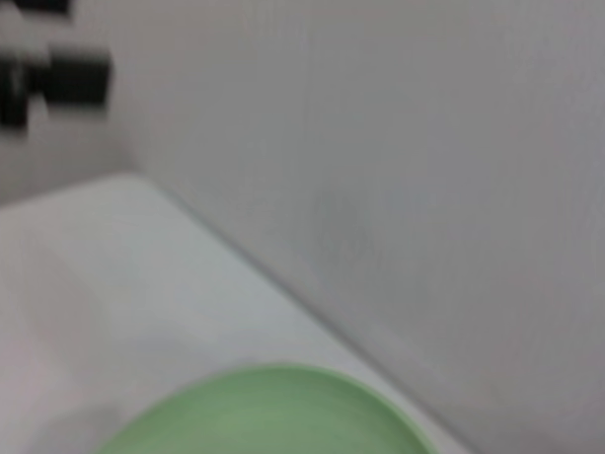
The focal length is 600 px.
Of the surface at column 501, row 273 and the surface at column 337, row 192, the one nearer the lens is the surface at column 501, row 273.
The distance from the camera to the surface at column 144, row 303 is 555 millimetres.
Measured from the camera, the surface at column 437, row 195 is 396 millimetres away.
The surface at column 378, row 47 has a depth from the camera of 394 millimetres.
